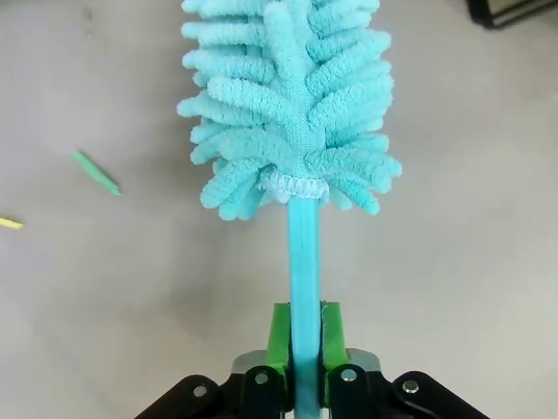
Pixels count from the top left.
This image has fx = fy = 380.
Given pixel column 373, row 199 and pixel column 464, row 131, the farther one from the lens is pixel column 464, row 131.
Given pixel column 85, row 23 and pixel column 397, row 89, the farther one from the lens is pixel column 397, row 89.
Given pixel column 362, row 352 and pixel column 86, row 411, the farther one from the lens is pixel column 86, row 411.
